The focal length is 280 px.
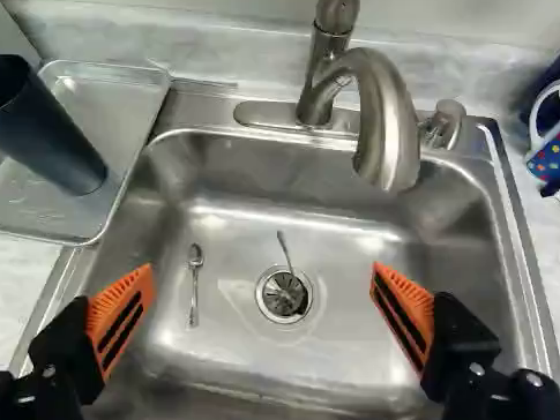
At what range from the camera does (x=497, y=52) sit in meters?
0.430

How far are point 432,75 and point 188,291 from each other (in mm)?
576

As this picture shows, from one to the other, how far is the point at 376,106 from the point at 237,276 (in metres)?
0.438

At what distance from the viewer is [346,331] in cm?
53.2

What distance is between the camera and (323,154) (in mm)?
460

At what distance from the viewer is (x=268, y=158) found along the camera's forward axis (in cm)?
48.3

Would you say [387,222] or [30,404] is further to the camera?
[387,222]

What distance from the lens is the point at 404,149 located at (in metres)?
0.212

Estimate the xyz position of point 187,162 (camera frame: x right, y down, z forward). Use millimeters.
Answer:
(-173, -89, 502)

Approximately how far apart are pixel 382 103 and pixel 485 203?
12.57 inches

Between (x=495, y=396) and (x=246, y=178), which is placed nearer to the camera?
(x=495, y=396)

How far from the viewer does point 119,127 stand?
0.435 meters

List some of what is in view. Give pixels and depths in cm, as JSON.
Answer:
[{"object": "curved faucet", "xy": [388, 121], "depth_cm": 21.2}, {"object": "steel sink", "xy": [342, 370], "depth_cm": 50.1}, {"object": "small spoon", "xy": [194, 283], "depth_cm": 54.4}, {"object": "shallow metal tray", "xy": [77, 222], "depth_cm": 36.2}, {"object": "cup", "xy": [36, 132], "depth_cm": 26.9}]

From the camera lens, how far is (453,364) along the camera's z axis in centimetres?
11.4

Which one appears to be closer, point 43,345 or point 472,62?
point 43,345

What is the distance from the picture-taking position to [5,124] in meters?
0.241

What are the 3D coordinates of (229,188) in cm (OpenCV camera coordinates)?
(-10.7, -4.4, 57.0)

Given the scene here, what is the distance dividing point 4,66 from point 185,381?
50.2 centimetres
